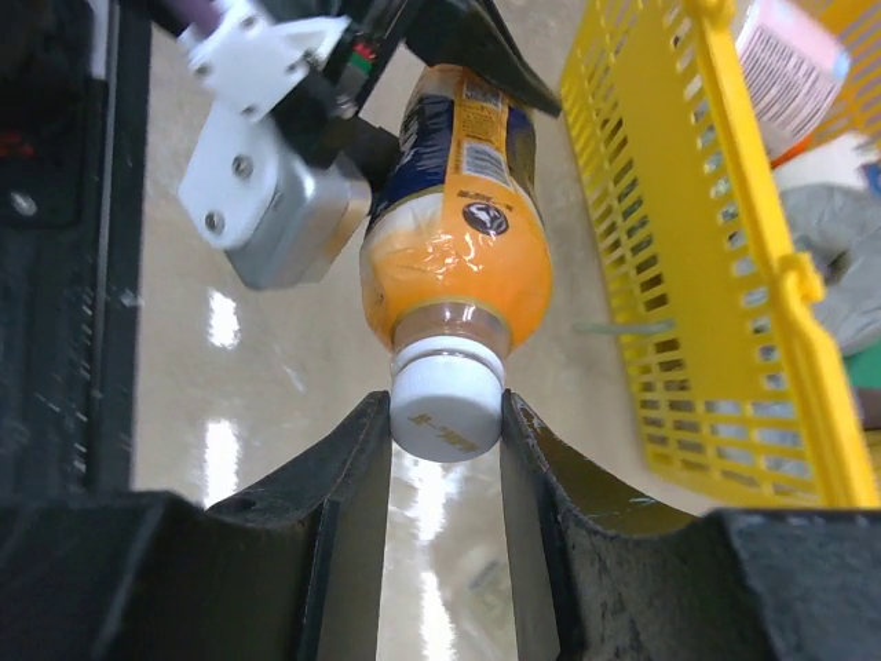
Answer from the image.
Please provide the camera-relative position of the bottle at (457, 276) as an (x, y, z) triple in cm, using the convention x right, y down, z forward.
(0.2, -1.8, 15.3)

